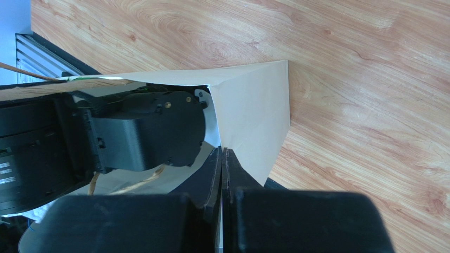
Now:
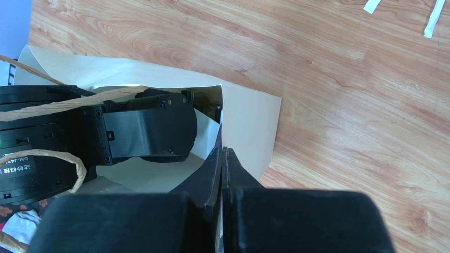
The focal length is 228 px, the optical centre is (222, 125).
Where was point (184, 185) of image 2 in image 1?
on the gripper
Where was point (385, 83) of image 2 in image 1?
[413, 56]
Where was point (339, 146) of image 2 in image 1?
[355, 125]
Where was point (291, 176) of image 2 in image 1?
[303, 155]
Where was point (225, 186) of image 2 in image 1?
on the gripper
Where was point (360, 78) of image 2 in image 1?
[385, 49]
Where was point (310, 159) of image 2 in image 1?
[323, 137]
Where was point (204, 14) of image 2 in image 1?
out of view
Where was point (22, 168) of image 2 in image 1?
moved
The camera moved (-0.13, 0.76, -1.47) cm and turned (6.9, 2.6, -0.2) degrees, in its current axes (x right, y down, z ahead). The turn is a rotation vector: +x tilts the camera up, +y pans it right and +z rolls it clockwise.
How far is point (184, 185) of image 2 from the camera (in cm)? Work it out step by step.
In image 1: it moves with the camera, so can't triangulate
Depth ≈ 8.5 cm
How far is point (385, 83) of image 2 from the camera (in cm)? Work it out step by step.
In image 1: (413, 56)
Lens distortion: small
Without the rotation = (413, 56) rotated by (-6.9, -2.6, 0.2) degrees = (391, 88)
Shift in x = 391 - 385 = 6 px, too small to triangulate
Depth ≈ 32.5 cm
